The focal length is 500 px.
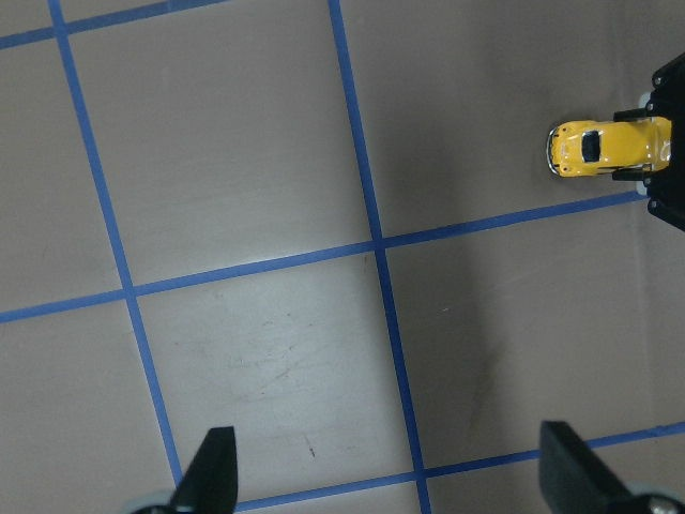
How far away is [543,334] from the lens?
1.575ft

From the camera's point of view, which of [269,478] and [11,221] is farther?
[269,478]

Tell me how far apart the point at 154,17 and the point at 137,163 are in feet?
0.418

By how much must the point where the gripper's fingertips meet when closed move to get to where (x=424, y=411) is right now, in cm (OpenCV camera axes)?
(6.5, 9.6, 33.2)

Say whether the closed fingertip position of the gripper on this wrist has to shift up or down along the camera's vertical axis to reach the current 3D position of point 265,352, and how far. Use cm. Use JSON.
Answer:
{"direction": "down", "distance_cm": 3.6}

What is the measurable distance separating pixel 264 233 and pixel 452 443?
0.281 m

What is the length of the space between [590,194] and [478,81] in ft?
0.481

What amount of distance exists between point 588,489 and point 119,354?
1.516ft

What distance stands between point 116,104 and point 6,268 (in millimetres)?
189

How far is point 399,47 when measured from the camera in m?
0.436

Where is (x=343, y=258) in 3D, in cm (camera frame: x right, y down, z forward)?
(-0.4, 0.2, 46.7)

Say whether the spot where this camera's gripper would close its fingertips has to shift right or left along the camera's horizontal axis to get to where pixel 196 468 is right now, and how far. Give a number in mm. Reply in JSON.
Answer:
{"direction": "left", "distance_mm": 49}

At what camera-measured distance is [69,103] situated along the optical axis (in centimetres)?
44.3

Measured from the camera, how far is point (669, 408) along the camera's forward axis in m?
0.493

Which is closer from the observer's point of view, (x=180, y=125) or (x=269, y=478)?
(x=180, y=125)

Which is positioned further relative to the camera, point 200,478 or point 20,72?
point 20,72

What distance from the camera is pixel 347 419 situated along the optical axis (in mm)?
494

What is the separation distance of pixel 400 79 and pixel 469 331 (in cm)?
24.3

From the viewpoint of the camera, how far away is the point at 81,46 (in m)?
0.435

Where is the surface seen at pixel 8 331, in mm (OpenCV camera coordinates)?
(-329, 73, 478)

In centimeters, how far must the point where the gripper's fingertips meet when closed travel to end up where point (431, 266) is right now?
31.9

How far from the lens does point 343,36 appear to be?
435mm

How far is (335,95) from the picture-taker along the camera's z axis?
0.443m

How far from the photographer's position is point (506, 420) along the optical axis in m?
0.495

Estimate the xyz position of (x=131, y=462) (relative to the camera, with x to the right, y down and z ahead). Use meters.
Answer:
(-0.219, 0.209, 0.501)
